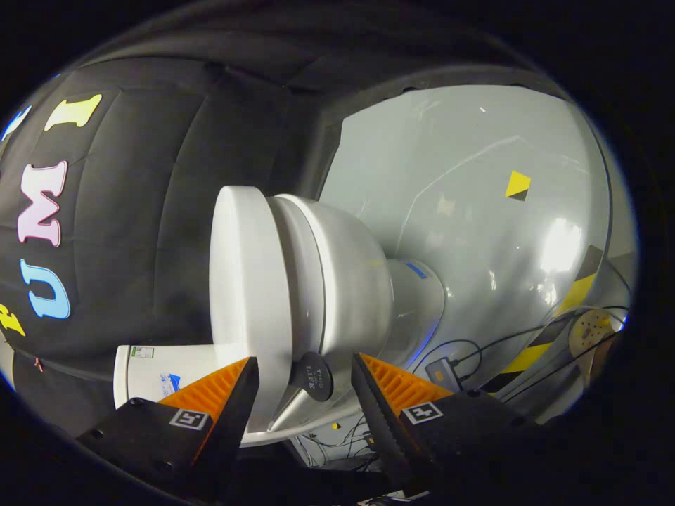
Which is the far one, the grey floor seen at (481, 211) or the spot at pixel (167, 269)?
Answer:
The spot at pixel (167, 269)
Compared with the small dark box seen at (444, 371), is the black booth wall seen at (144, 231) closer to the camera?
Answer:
No
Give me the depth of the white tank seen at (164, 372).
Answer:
~12.2 inches
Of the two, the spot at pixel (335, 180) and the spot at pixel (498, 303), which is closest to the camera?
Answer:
The spot at pixel (498, 303)
